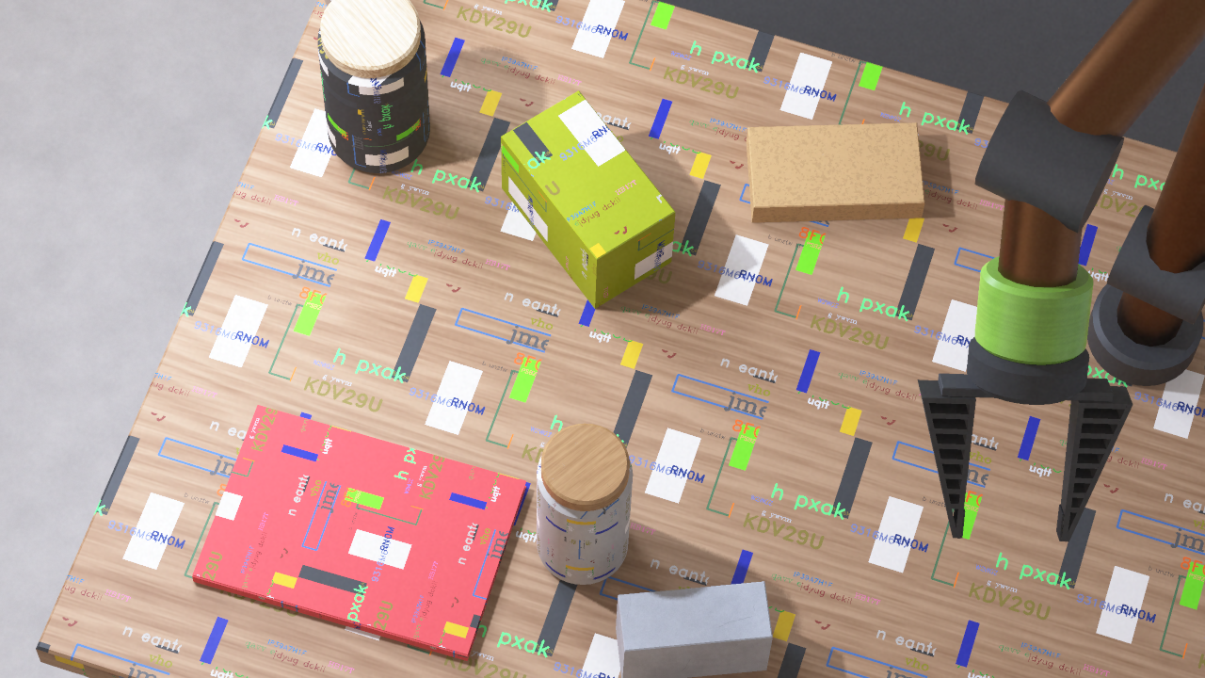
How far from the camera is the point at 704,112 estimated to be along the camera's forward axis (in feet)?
8.066

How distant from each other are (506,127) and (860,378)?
1.087ft

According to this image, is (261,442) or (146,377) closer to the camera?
(261,442)

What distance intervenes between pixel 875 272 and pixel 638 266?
0.178 meters

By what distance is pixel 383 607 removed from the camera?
2.267 metres

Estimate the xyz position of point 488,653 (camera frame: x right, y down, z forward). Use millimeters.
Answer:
(-79, 218, 2265)

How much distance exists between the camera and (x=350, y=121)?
2362 millimetres

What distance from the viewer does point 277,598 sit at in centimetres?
226.8

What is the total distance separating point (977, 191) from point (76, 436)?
104.3cm

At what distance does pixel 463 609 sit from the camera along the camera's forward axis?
2.267m

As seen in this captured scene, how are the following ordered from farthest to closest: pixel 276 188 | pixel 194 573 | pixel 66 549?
pixel 66 549, pixel 276 188, pixel 194 573

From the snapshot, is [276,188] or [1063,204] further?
[276,188]

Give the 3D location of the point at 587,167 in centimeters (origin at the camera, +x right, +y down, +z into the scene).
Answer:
(-1.0, -12.4, 234.5)

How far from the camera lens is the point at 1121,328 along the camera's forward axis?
2.344m

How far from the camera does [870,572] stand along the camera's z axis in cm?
229.7

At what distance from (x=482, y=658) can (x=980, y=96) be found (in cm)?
58.6

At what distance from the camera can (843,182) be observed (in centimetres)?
240.6

